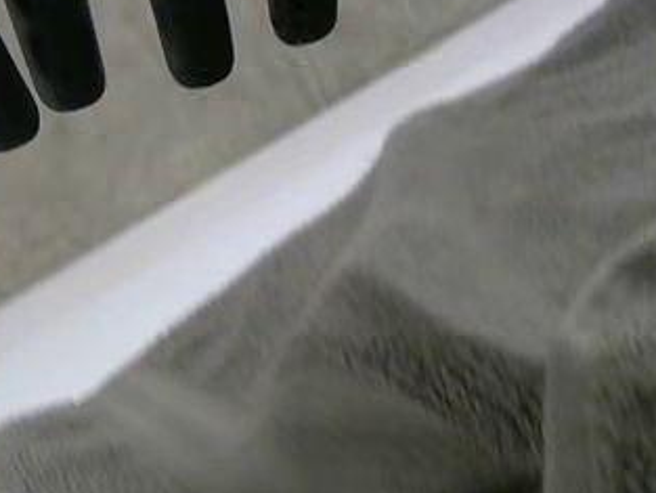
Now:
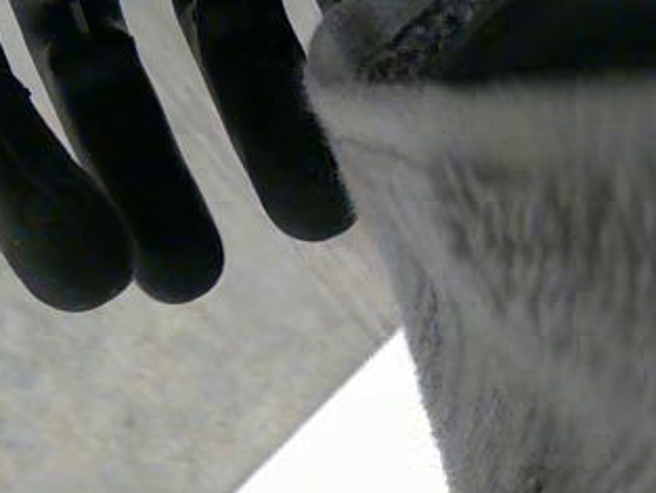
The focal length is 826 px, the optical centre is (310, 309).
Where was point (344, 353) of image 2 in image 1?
[280, 114]
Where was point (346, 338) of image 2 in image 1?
[286, 98]
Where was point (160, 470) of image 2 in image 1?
[80, 179]
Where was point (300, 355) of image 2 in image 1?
[237, 104]
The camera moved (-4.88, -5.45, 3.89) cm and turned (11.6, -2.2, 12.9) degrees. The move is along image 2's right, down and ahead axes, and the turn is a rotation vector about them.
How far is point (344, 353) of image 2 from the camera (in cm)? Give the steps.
Same point in image 1: (280, 114)
Lens distortion: small
With the camera's turn undone = (280, 114) rotated by (-11.6, 2.2, -12.9) degrees = (289, 291)
Parallax in y = 291 − 353 = -62 px
Pixels from centre = 291 − 309 = -18 px
Depth = (focal length × move down − pixels from centre × move ahead) ÷ parallax = (826 × (-5.45) − (-18) × 3.89) ÷ (-62) = (-4501.7 − (-70.02)) ÷ (-62) = -4431.68 ÷ (-62) = 71.5 cm
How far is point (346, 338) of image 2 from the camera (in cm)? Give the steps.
Same point in image 1: (286, 98)
Lens distortion: small
With the camera's turn undone = (286, 98) rotated by (-11.6, 2.2, -12.9) degrees = (291, 275)
Parallax in y = 275 − 338 = -63 px
Pixels from centre = 275 − 309 = -34 px
Depth = (focal length × move down − pixels from centre × move ahead) ÷ parallax = (826 × (-5.45) − (-34) × 3.89) ÷ (-63) = (-4501.7 − (-132.26)) ÷ (-63) = -4369.44 ÷ (-63) = 69.4 cm
